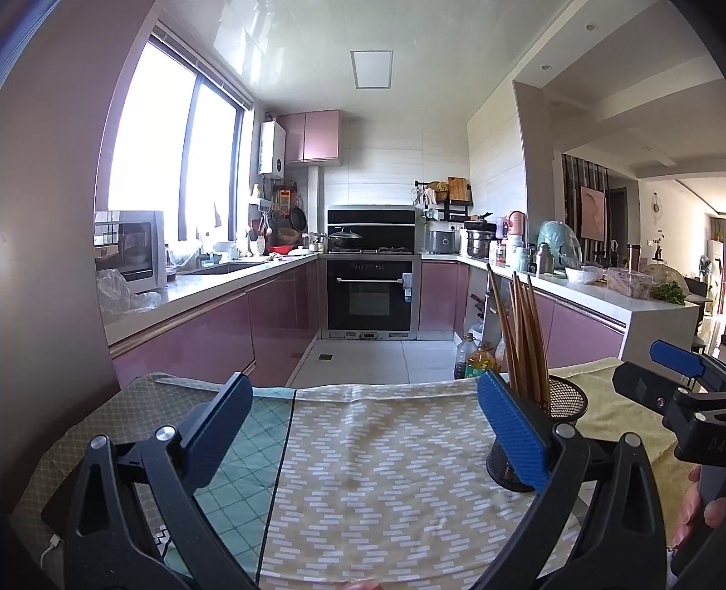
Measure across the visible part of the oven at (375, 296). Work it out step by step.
Physical size: about 85.9 cm
Opposite edges: (323, 295), (419, 297)
Apparent size = sqrt((419 - 323)^2 + (297 - 295)^2) = 96 px
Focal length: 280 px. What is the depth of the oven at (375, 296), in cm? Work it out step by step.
Distance = focal length * physical size / apparent size = 280 * 85.9 / 96 = 250.5 cm
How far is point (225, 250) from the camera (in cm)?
179.7
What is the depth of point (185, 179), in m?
1.426
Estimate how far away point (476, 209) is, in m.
2.651
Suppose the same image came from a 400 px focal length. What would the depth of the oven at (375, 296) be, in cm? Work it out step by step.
Distance = focal length * physical size / apparent size = 400 * 85.9 / 96 = 357.9 cm
